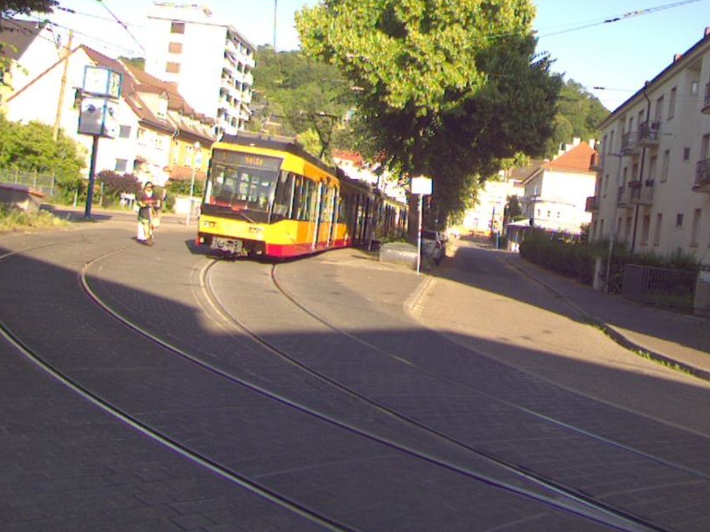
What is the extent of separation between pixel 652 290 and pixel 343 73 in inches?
573

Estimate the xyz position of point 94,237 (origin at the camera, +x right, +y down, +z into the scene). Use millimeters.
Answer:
(-7757, -846, 25962)

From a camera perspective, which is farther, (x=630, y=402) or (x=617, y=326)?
(x=617, y=326)

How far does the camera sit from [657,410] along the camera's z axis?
28.2 ft

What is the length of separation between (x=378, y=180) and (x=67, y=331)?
3035cm

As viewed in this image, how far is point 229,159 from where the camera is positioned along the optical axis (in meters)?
22.7

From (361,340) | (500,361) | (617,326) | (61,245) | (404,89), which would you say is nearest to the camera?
(500,361)

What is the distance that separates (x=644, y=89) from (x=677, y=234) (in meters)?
10.1

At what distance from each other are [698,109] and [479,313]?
21634 mm

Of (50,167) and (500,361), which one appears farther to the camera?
(50,167)

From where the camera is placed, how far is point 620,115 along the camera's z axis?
51749 mm

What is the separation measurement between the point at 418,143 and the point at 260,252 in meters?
11.5

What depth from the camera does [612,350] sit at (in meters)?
13.8

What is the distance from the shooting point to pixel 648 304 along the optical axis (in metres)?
23.9

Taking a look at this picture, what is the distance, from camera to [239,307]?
12.8 metres

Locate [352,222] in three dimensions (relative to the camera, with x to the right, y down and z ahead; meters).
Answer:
(-0.08, -1.92, 38.72)

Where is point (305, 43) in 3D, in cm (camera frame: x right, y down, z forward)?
(-182, -797, 3115)

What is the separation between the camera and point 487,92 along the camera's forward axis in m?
28.1

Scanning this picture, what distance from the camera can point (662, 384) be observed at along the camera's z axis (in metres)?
10.5

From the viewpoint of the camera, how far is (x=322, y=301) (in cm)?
1503

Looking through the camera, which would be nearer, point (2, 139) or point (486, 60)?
point (486, 60)

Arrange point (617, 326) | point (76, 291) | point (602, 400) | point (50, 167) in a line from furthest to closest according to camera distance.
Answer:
point (50, 167) > point (617, 326) > point (76, 291) > point (602, 400)

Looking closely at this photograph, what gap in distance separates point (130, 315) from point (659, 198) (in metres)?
34.0
